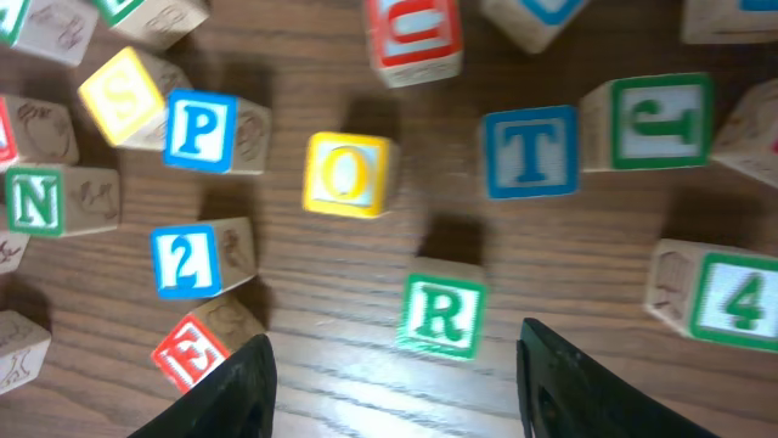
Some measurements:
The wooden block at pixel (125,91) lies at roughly 159 mm from the camera.
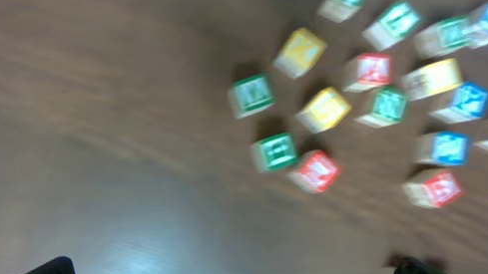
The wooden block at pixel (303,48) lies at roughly 312 mm from the camera.
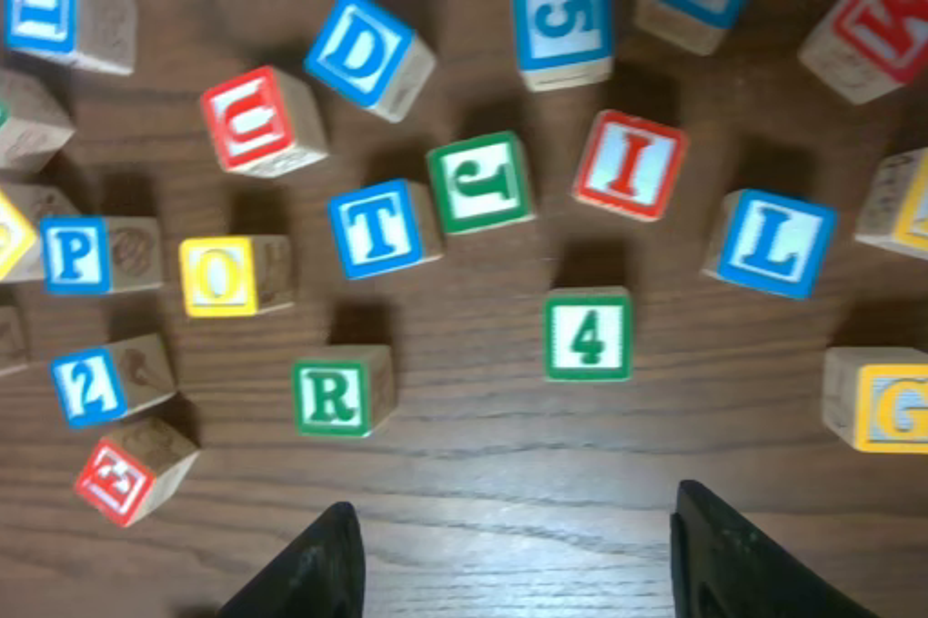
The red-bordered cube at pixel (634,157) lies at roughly 193 mm from the camera.
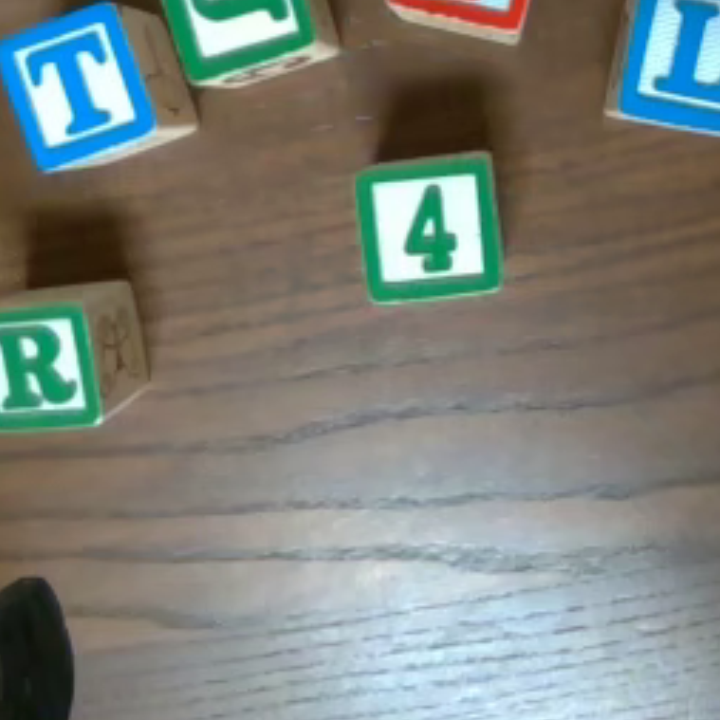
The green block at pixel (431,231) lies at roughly 203 mm from the camera.
